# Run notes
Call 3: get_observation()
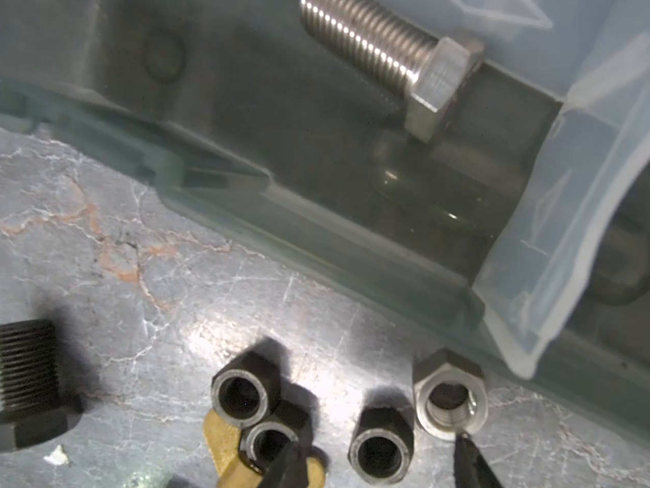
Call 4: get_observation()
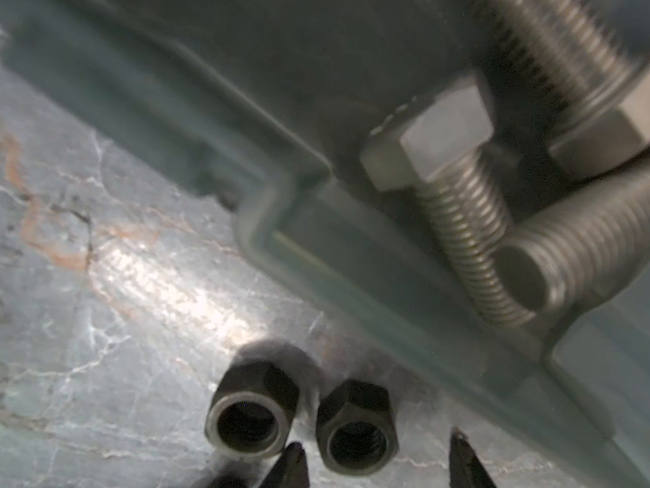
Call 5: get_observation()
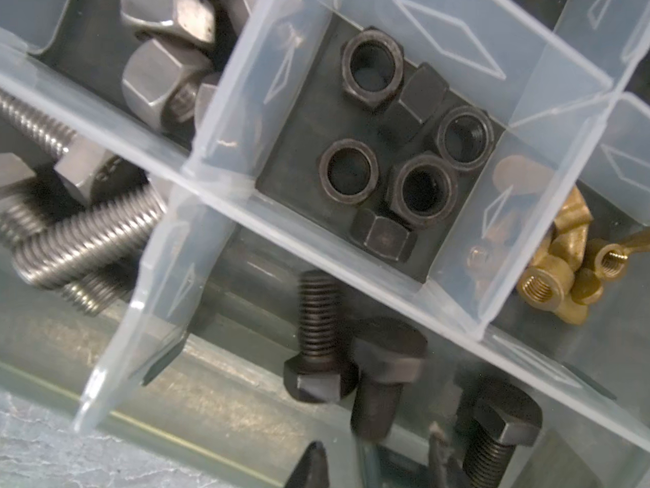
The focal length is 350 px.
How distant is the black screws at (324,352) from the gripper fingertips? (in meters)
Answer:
0.041 m
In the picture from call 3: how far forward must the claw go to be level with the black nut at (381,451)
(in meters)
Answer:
0.023 m
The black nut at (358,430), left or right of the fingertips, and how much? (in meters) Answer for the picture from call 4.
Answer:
left: 0.008 m
